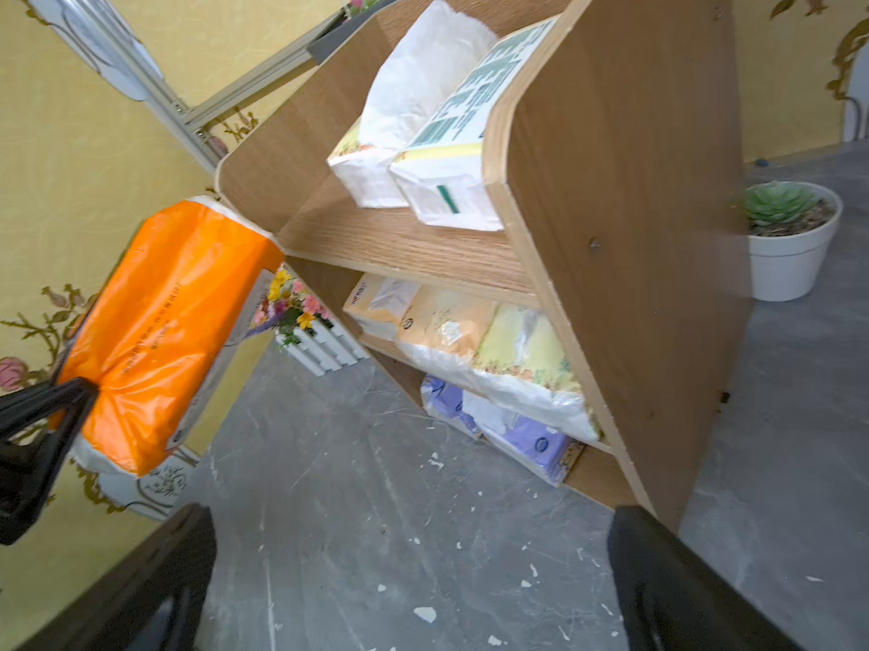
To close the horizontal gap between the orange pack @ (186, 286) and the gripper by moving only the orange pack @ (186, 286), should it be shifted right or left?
right
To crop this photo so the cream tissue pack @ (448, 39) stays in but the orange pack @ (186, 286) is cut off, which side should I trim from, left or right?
left
